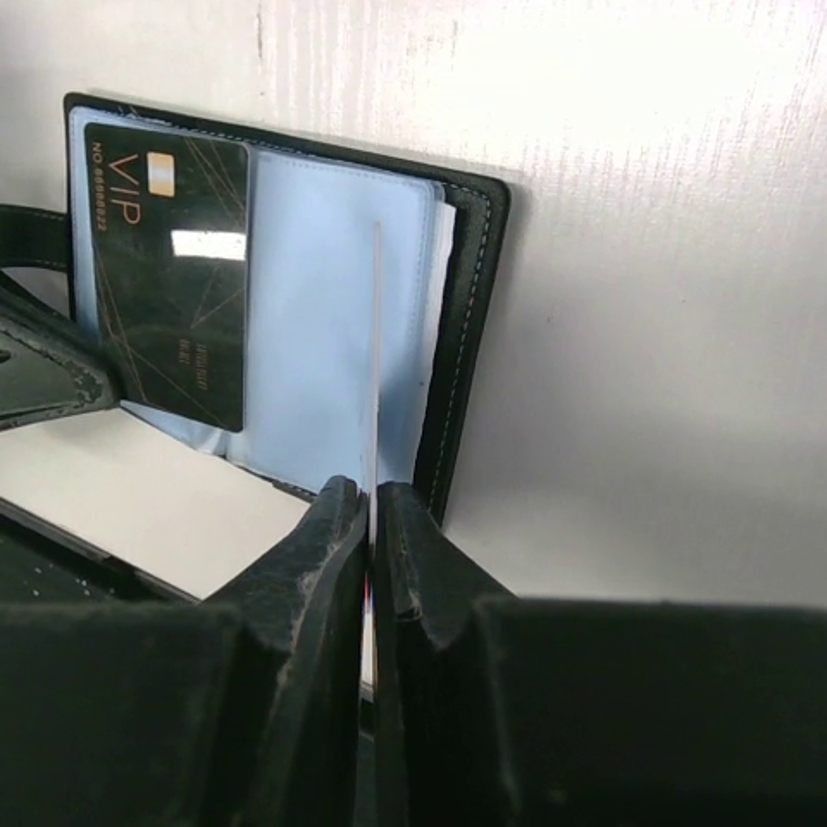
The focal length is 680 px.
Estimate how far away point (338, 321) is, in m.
0.179
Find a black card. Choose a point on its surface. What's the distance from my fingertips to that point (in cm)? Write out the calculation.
Where the fingertips would meet: at (370, 493), depth ≈ 14.9 cm
Black card: at (169, 193), depth ≈ 19.3 cm
Forward = object depth − fingertip depth = 19.3 − 14.9 = 4.4 cm
Right of the fingertips ≈ -5.8 cm
Down from the fingertips ≈ -8.0 cm
Distance = √(forward² + right² + down²) = √(4.4² + (-5.8)² + (-8.0)²) = 10.8 cm
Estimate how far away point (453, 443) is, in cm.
17.5
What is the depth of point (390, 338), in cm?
17.3
